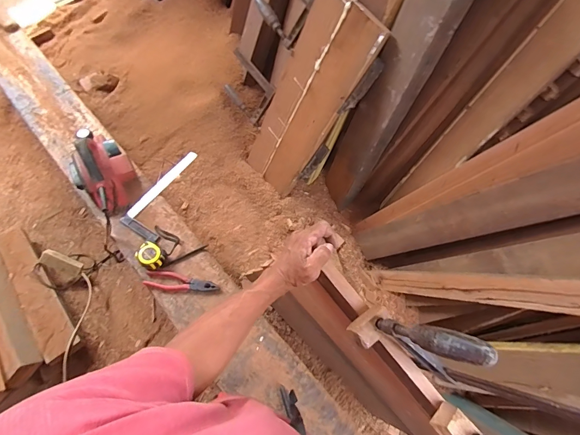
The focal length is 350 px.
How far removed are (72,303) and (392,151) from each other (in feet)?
4.824

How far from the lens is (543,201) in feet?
2.301

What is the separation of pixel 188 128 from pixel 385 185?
783mm

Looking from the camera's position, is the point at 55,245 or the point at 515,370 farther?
the point at 55,245

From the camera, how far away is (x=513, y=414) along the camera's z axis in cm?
99.5

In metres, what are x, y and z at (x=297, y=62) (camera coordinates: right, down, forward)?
(0.025, -0.454, 1.023)

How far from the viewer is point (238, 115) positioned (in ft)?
4.520

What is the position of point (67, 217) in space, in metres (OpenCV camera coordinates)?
(-1.070, -0.001, 1.744)

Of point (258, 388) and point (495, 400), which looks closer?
point (258, 388)

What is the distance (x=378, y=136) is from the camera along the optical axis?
0.977 metres

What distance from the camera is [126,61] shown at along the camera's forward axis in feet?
4.952

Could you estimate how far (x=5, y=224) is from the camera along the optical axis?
1.732m

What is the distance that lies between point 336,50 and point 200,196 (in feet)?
2.369

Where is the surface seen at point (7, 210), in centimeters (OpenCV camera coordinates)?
(-137.0, -3.6, 177.3)

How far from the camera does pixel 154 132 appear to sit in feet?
4.542

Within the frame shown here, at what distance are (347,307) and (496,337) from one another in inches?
26.05

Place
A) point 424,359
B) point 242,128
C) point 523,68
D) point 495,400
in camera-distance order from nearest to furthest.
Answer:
point 424,359 < point 523,68 < point 495,400 < point 242,128

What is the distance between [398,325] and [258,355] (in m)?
0.448

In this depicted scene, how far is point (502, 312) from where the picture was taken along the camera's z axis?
936mm

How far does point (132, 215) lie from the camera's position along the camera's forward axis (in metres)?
1.029

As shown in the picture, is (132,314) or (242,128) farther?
(132,314)

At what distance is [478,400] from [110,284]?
5.017 ft

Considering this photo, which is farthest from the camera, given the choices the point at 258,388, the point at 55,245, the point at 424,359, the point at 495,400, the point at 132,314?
the point at 55,245
